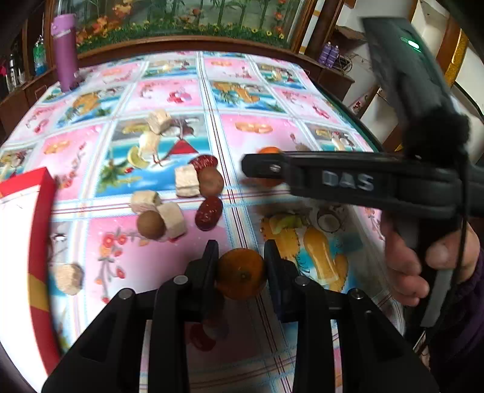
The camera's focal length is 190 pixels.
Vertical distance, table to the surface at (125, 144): 0 mm.
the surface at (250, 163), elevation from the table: 43 mm.
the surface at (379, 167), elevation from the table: 112 mm.
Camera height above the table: 136 mm.
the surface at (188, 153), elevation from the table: 0 mm.
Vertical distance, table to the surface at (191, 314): 56 mm.
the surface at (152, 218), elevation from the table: 20 mm.
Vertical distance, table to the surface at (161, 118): 22 mm.
